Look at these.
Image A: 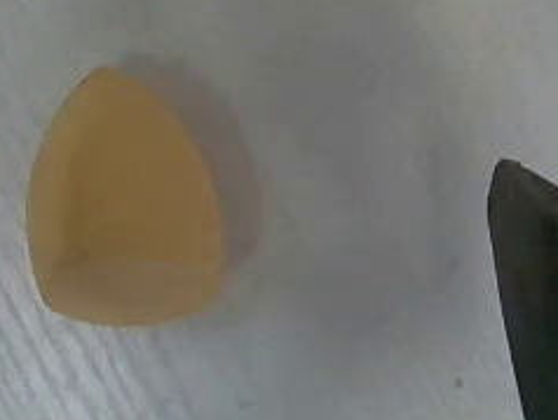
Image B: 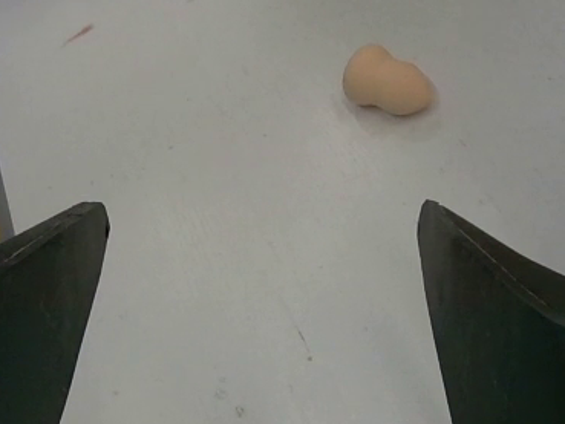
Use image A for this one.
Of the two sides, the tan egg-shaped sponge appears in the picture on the left.
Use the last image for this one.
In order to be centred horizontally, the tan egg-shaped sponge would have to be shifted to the left.
